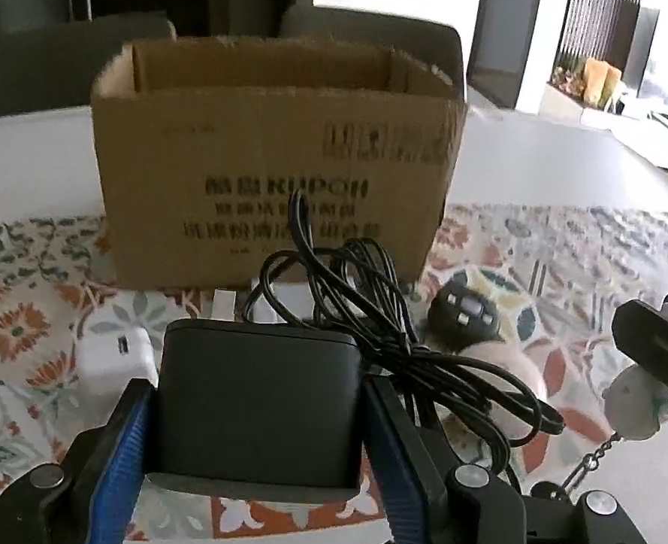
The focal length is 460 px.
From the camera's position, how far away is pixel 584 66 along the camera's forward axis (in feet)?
7.72

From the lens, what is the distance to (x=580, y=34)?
230.4 centimetres

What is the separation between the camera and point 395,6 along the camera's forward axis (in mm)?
1351

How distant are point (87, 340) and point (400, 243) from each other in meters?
0.22

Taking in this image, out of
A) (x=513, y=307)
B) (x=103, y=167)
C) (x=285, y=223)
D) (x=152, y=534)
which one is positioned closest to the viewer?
(x=152, y=534)

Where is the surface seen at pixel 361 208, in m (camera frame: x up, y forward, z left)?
(0.041, 0.300, -0.019)

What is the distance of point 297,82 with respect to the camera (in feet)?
1.22

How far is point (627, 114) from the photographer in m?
2.32

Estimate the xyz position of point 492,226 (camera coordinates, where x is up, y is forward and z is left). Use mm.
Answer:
(46, 455, -164)

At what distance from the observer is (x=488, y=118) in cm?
70.8

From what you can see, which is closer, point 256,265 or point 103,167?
point 103,167

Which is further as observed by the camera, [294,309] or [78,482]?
[294,309]

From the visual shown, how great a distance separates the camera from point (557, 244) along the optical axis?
45.1 centimetres

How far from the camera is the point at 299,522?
21.6 centimetres

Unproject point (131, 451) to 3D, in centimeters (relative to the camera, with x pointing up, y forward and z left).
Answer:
(-3.9, 8.6, 4.2)

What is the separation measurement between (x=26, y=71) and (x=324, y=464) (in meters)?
0.76

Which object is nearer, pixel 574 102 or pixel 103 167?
pixel 103 167

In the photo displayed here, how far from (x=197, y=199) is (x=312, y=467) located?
210mm

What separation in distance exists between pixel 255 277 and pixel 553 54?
2869mm

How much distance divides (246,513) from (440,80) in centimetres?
30.4

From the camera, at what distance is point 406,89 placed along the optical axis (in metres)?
0.36

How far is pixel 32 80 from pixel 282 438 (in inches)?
29.08

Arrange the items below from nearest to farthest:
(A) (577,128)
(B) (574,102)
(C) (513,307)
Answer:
(C) (513,307) < (A) (577,128) < (B) (574,102)
